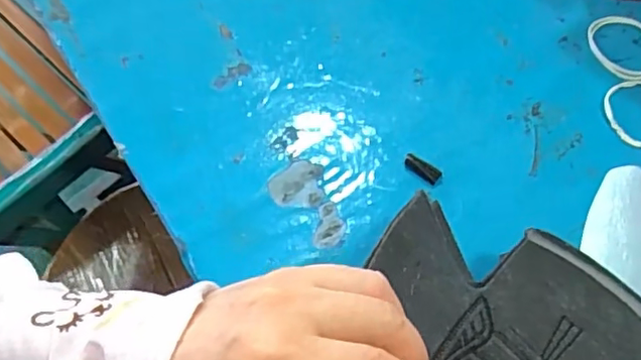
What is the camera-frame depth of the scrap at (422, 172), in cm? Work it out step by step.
Edge pixels: (405, 157), (440, 181)
Actual size across the line of sight ≈ 2.8 cm
Size in pixels = √((440 - 405)² + (181 - 157)²) = 42 px
Focal length ≈ 590 px
Distance from the camera = focal length · actual size / size in pixels = 590 · 2.8 / 42 = 39.3 cm
